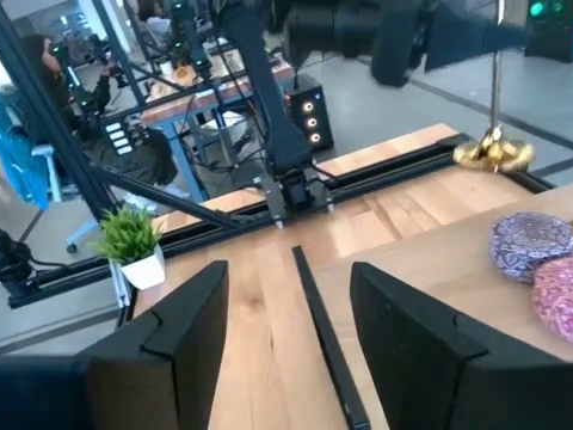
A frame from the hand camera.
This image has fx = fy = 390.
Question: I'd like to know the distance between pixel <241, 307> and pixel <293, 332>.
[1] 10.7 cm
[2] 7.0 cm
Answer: [1] 10.7 cm

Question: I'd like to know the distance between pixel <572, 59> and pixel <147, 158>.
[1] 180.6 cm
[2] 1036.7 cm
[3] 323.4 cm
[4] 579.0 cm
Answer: [3] 323.4 cm

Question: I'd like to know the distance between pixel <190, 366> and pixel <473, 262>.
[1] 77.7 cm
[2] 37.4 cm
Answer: [2] 37.4 cm

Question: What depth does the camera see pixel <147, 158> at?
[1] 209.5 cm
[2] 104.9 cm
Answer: [1] 209.5 cm

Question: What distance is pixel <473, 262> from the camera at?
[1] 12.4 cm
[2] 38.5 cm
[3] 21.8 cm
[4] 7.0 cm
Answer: [2] 38.5 cm

